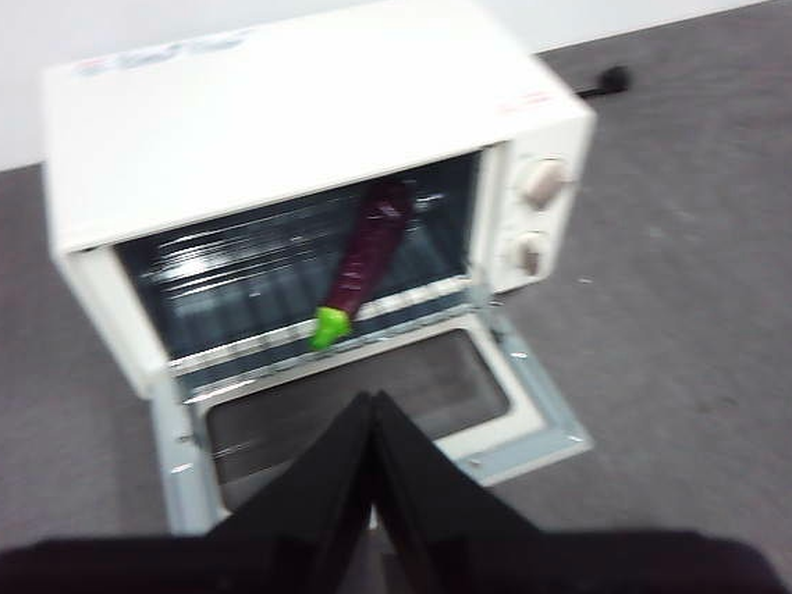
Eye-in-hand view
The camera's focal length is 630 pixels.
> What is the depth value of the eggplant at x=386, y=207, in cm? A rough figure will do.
49cm
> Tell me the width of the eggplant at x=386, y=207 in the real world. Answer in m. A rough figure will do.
0.03m
